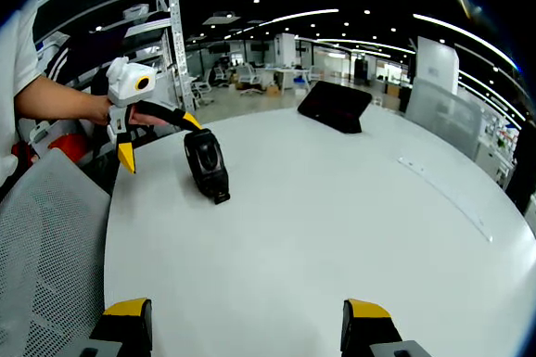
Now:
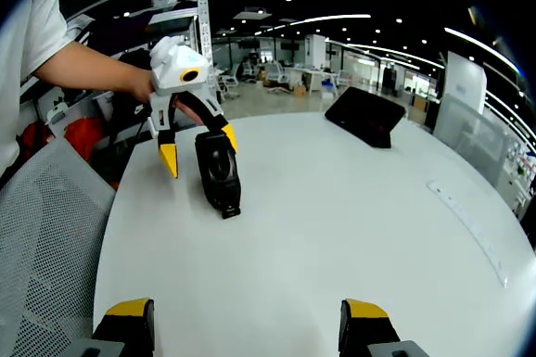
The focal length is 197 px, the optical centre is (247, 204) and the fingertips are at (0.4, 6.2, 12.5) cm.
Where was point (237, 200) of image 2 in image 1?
[226, 186]
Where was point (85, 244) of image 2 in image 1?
[88, 247]
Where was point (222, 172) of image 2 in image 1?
[210, 163]
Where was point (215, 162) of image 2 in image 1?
[204, 155]
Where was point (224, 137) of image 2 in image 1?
[210, 134]
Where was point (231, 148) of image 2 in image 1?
[217, 143]
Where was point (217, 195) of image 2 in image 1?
[208, 183]
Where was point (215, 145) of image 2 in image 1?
[203, 140]
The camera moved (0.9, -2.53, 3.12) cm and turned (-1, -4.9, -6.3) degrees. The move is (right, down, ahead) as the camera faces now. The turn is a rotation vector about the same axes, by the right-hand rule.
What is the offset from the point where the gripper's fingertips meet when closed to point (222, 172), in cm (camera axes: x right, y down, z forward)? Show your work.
Same point in image 1: (210, 163)
Lens distortion: small
Without the rotation = (210, 163) rotated by (1, 4.9, 6.3) degrees = (232, 157)
Shift in y = 157 - 172 = -15 px
Pixels from centre = 157 - 204 = -47 px
Depth = (focal length * move down - pixels from centre * move ahead) / shift = (197 * (-2.53) - (-47) * 3.12) / (-15) = (-498.41 - (-146.64)) / (-15) = -351.77 / (-15) = 23.5 cm
Right of the camera: about -3.1 cm
Down from the camera: about -3.9 cm
From the fingertips = (right, down, depth) - fingertips = (-3.1, -3.9, 23.5) - (0.4, 6.2, 12.5) = (-3.5, -10.1, 11.0) cm
Would closing now pinch that exact spot? no
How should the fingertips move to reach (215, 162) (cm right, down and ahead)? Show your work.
Same point in image 1: (204, 155)
Lens distortion: too large to triangulate
Estimated depth: about 22.9 cm
Right of the camera = (x - centre x) * depth / focal length = (215 - 247) * 22.9 / 197 = -3.7 cm
Down from the camera = (y - centre y) * depth / focal length = (162 - 204) * 22.9 / 197 = -4.9 cm
From the fingertips = (right, down, depth) - fingertips = (-3.7, -4.9, 22.9) - (0.4, 6.2, 12.5) = (-4.1, -11.1, 10.4) cm
Would closing now pinch that exact spot? no
